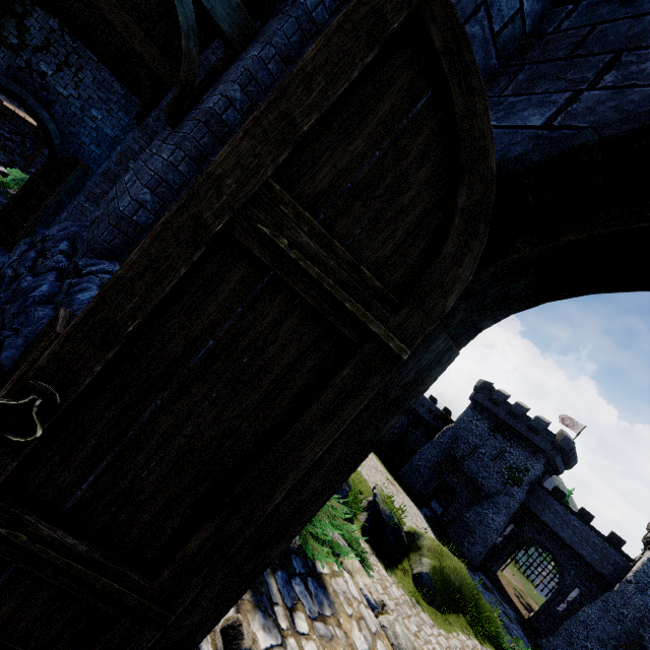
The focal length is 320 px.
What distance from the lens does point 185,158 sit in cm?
358

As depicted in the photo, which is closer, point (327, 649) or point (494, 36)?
point (494, 36)

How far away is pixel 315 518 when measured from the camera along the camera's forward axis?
9.49ft

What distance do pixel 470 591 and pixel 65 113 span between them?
996 inches

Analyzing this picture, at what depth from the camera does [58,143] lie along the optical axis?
31.9ft

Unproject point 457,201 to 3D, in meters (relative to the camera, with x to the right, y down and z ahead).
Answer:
(0.41, -0.38, 1.00)

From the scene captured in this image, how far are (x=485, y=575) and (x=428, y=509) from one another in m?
8.33

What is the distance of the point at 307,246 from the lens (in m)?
0.95

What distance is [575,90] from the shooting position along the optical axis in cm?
122

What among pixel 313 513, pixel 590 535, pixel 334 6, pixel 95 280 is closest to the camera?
pixel 313 513

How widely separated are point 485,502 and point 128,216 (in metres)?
44.3

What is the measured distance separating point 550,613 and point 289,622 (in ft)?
151

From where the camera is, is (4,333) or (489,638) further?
(489,638)

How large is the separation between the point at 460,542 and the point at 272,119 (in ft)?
148

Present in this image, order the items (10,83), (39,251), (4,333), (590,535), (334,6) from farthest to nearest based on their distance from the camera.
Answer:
(590,535) > (10,83) > (39,251) > (334,6) > (4,333)

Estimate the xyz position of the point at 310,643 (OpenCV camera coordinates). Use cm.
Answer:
(-11, 244, 249)

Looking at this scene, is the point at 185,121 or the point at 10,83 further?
the point at 10,83

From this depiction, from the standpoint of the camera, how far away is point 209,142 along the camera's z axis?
3.62 m

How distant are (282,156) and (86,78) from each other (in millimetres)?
13004

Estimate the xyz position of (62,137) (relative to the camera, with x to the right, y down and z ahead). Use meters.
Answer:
(-7.98, -5.70, 9.88)

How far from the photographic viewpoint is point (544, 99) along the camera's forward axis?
1.29 m

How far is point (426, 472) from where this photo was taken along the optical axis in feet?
136

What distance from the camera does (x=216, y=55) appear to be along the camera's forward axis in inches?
325
